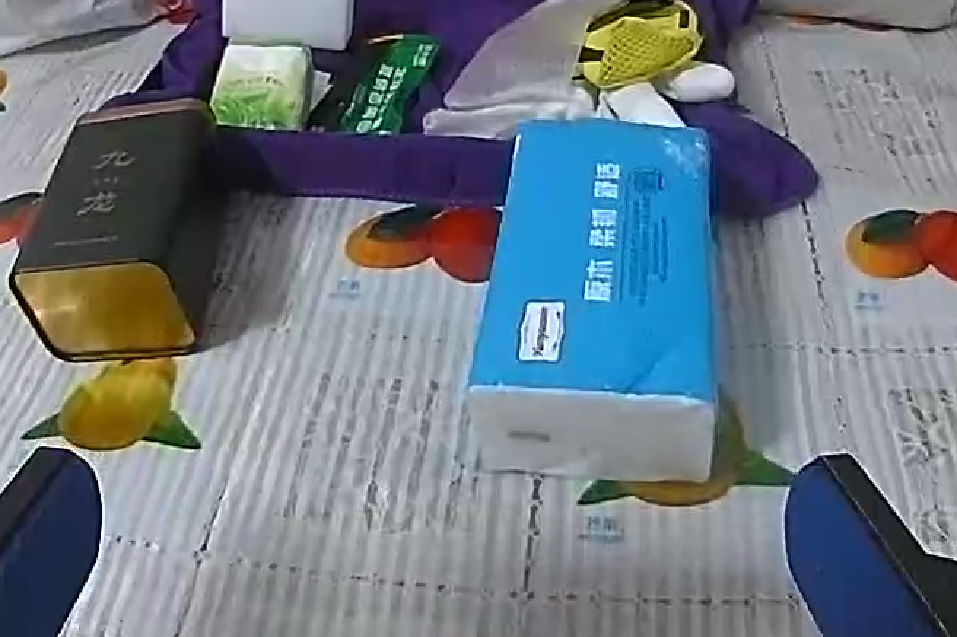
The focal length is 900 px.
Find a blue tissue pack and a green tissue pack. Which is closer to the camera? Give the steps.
Blue tissue pack: pixel (603, 286), depth ≈ 33.1 cm
Green tissue pack: pixel (263, 85), depth ≈ 50.2 cm
Comparison: 33.1 < 50.2
Closer to the camera: blue tissue pack
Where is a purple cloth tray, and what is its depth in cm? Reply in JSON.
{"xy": [369, 177], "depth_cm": 46.4}
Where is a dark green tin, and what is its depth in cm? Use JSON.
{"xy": [121, 228], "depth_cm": 38.0}
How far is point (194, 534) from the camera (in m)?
0.33
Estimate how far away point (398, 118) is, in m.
0.51
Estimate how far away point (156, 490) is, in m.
0.35
